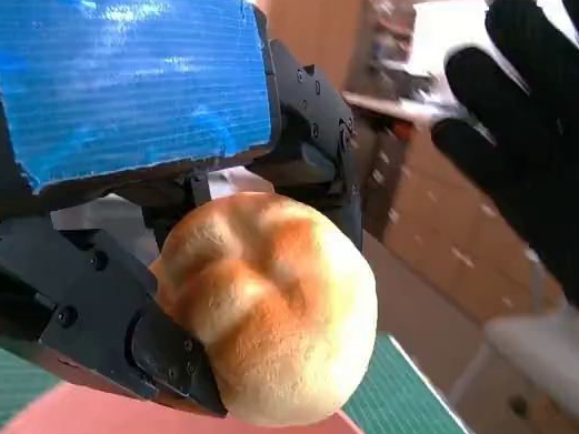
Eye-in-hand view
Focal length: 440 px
the surface at (376, 125) depth estimate (feet) = 10.0
camera-to-surface at (379, 115) distance (feet) = 9.9
the surface at (403, 2) depth (from camera) (feet) = 9.4
distant one of the surface at (232, 341), the surface at (400, 178) = surface at (400, 178)
